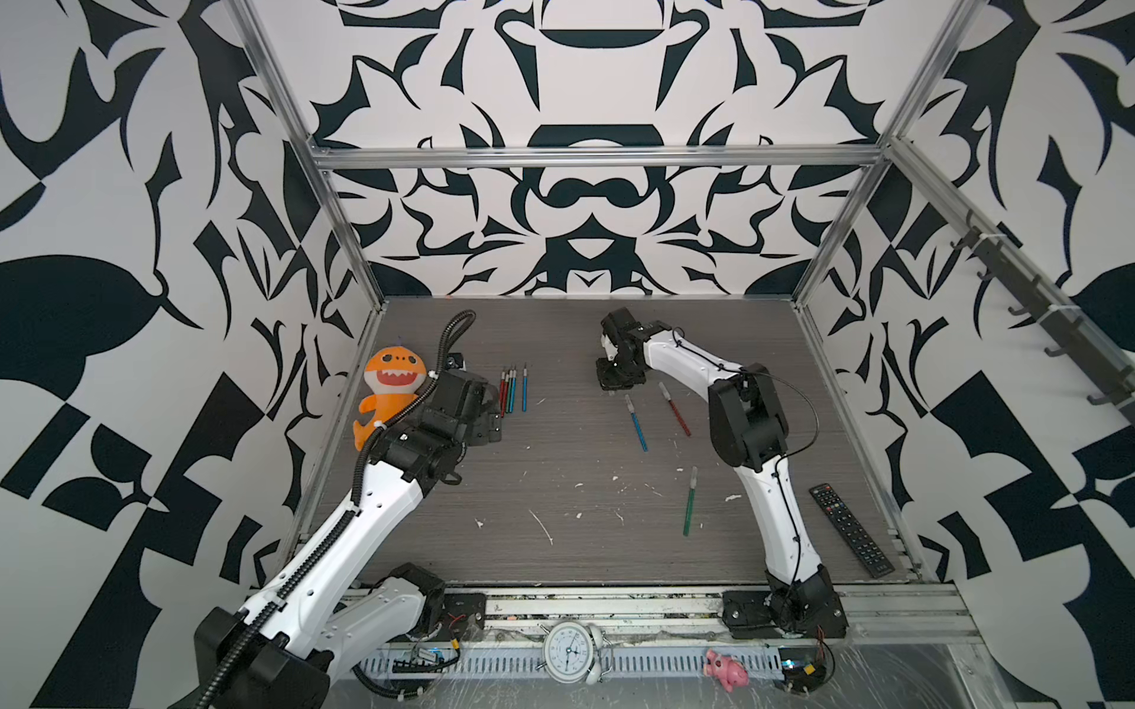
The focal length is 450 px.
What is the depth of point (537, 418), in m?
1.013
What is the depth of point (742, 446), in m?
0.614
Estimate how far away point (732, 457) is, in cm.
63.2
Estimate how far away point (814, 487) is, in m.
0.892
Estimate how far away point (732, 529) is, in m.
0.855
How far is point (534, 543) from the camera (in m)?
0.835
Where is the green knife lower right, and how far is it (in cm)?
(693, 481), 90.2 cm
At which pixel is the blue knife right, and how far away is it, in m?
(639, 432), 0.986 m
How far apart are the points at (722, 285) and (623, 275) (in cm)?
28.3
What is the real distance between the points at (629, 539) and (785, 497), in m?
0.317
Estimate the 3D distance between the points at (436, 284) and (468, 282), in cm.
9.5
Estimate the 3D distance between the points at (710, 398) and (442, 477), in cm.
37.0
